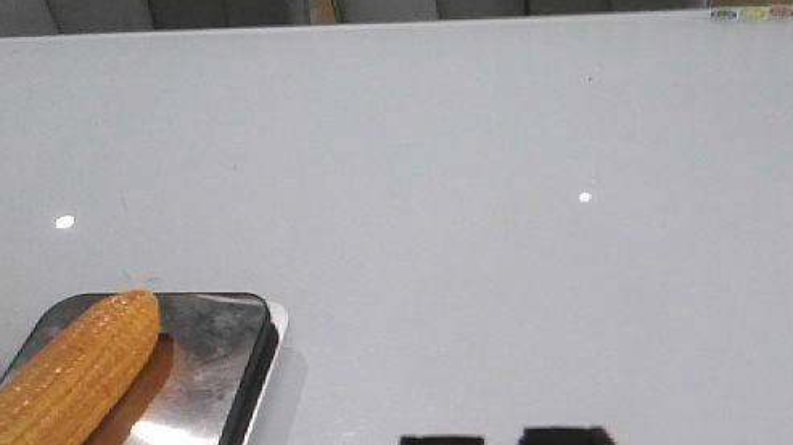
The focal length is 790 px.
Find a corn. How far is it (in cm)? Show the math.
Position in the image: (32, 424)
Edge pixels: (21, 369), (94, 430)
Span in pixels = sqrt((94 - 21)^2 + (430 - 369)^2) = 95 px
Actual span: about 4.4 cm
Distance = focal length * actual span / span in pixels = 790 * 4.4 / 95 = 36.6 cm
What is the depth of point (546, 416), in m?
0.433
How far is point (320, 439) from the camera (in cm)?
43.2
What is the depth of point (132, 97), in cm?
74.2
